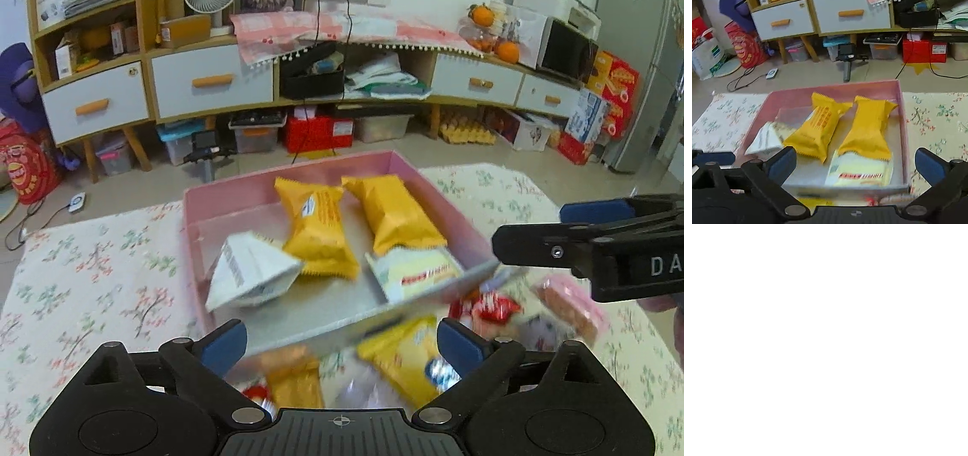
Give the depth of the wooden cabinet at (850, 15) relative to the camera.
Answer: 35.4 in
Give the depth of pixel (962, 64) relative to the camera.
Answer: 34.3 in
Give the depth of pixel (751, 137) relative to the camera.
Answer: 13.2 in
